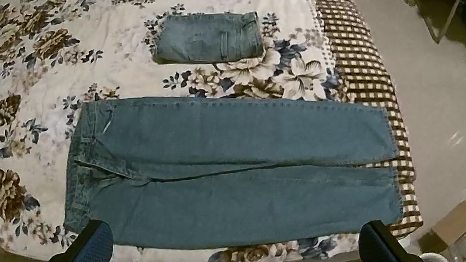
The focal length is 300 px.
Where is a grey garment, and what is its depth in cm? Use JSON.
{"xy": [193, 38], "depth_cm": 92.0}
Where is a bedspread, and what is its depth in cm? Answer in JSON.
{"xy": [66, 45], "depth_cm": 94.7}
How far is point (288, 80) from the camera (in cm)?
85.8
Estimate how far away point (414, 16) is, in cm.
194.5
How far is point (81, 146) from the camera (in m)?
0.764
